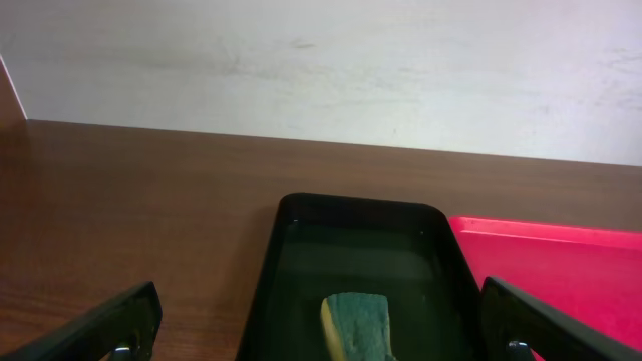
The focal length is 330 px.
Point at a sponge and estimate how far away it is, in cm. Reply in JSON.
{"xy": [355, 320], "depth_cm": 25.6}
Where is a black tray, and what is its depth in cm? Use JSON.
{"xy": [357, 245], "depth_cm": 37.2}
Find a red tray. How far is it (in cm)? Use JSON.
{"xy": [574, 265], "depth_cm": 37.1}
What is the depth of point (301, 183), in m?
0.490
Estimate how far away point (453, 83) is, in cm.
57.1
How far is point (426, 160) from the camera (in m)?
0.591
